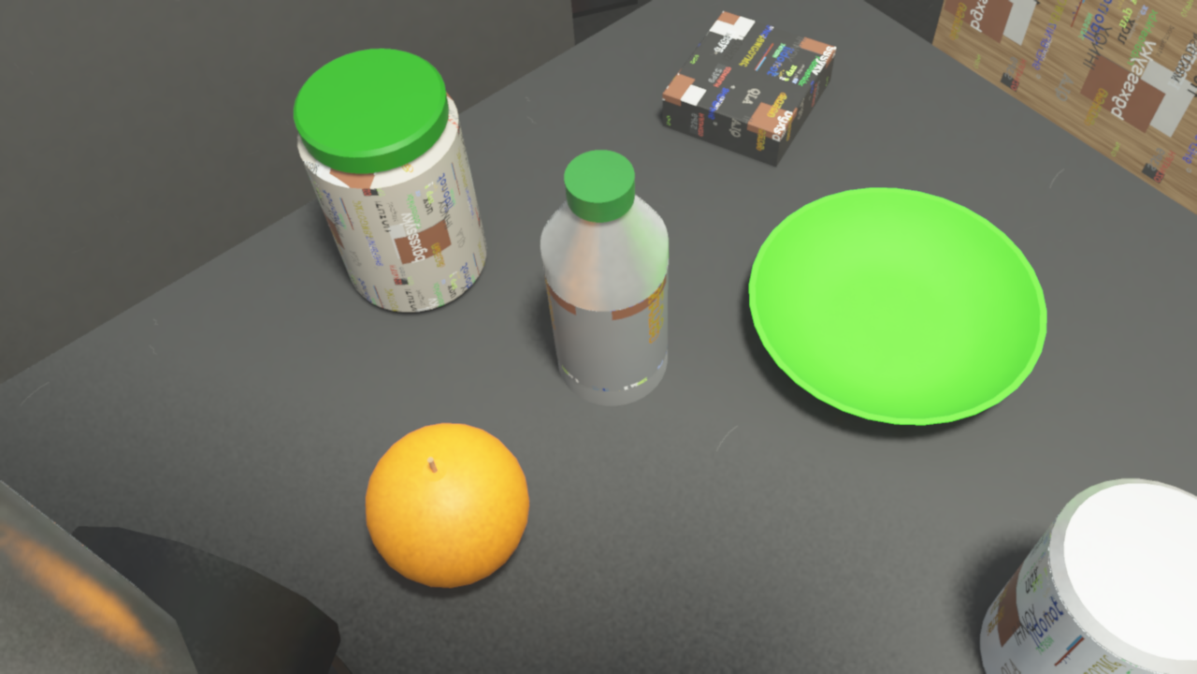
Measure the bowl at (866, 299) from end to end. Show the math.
Real size: about 14.9 cm
Opposite edges: (751, 279), (1045, 332)
Size in pixels = sqrt((1045 - 751)^2 + (332 - 279)^2) = 299 px
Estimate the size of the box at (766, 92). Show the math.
Real size: about 8.2 cm
Opposite edges: (686, 63), (812, 109)
Size in pixels = sqrt((812 - 686)^2 + (109 - 63)^2) = 134 px
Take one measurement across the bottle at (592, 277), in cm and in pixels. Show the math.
Real size: about 5.6 cm
Opposite edges: (545, 277), (667, 277)
Size in pixels = 667 - 545 = 122 px
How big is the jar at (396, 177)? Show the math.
Real size: about 14.0 cm
Opposite edges: (346, 54), (447, 301)
Size in pixels = sqrt((447 - 346)^2 + (301 - 54)^2) = 267 px
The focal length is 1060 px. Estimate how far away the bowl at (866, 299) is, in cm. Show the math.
Depth = focal length * real size / size in pixels = 1060 * 14.9 / 299 = 52.8 cm
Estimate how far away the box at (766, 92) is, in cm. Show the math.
Depth = focal length * real size / size in pixels = 1060 * 8.2 / 134 = 64.9 cm
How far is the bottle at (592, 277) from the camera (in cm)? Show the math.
Depth = focal length * real size / size in pixels = 1060 * 5.6 / 122 = 48.7 cm
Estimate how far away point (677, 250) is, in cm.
60.8
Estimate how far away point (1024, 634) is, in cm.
41.4
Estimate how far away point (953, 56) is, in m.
1.073
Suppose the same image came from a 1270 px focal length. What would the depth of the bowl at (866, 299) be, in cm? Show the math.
Depth = focal length * real size / size in pixels = 1270 * 14.9 / 299 = 63.3 cm
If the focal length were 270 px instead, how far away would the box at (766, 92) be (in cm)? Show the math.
Depth = focal length * real size / size in pixels = 270 * 8.2 / 134 = 16.5 cm
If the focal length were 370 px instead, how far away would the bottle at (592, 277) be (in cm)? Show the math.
Depth = focal length * real size / size in pixels = 370 * 5.6 / 122 = 17.0 cm
